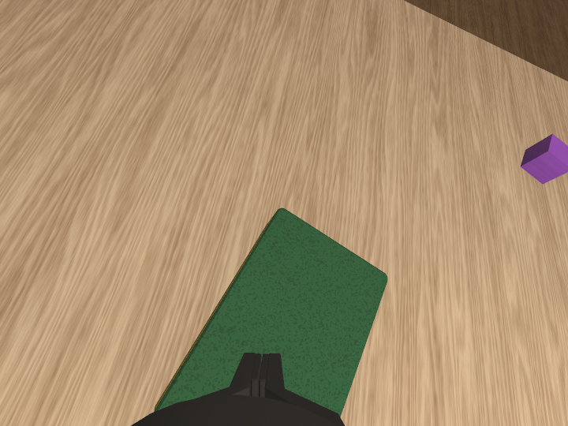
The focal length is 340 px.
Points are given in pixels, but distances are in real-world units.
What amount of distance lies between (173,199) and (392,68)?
23.3cm

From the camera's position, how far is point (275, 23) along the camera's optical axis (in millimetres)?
285

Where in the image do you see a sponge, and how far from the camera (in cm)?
[288, 316], 16.6 cm

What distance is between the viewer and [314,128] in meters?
0.253

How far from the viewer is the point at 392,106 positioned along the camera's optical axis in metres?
0.290

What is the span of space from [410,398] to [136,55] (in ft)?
0.890

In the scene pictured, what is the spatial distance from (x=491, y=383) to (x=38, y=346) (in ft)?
0.824

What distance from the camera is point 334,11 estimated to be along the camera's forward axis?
318mm

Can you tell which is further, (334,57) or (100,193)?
(334,57)

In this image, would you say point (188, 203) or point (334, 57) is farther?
point (334, 57)

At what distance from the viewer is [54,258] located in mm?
167

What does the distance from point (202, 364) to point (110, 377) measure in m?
0.045

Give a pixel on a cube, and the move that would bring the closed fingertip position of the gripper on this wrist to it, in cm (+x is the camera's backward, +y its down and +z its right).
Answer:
(546, 159), offset (-17.1, -10.7, 23.4)

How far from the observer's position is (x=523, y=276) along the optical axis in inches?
10.27

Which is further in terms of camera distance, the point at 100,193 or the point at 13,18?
the point at 13,18

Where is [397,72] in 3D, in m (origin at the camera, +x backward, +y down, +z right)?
(-0.311, -0.126, 0.102)

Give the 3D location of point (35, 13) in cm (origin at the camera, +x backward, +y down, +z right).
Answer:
(-21.7, -12.5, -15.6)

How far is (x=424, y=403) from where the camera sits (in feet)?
0.645

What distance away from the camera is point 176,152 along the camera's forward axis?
0.687ft
